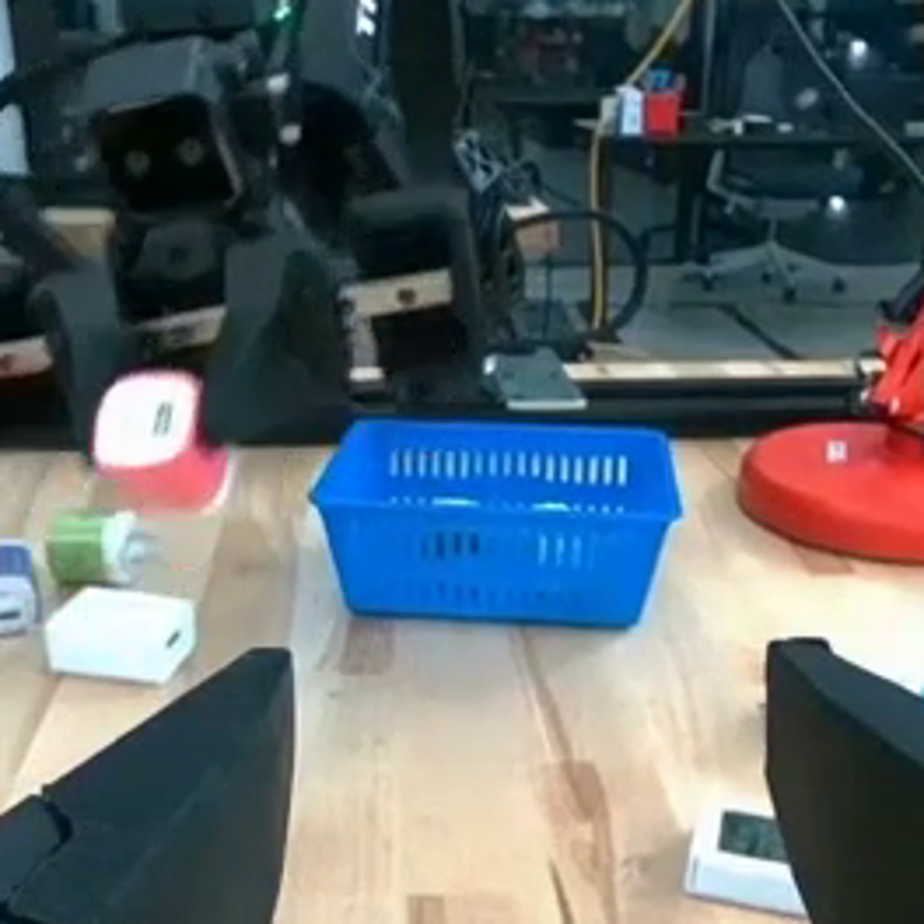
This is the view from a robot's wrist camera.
To get the white charger at (x=120, y=631) to the pink charger at (x=159, y=463), which way does it have to go in the frame: down or up? -> up
Is the measured width of the white charger at (x=120, y=631) above 0.076 m? Write 1 for yes and 0 for no. -> 0
